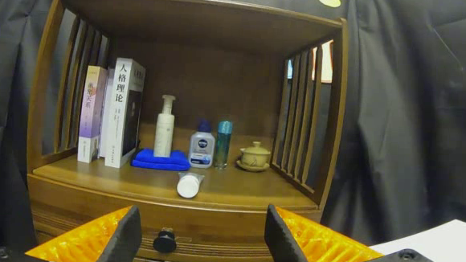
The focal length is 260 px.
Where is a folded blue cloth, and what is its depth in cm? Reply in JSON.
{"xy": [161, 160], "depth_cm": 59.1}
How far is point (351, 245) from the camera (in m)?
0.088
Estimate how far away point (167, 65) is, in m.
0.763
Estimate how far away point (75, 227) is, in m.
0.372
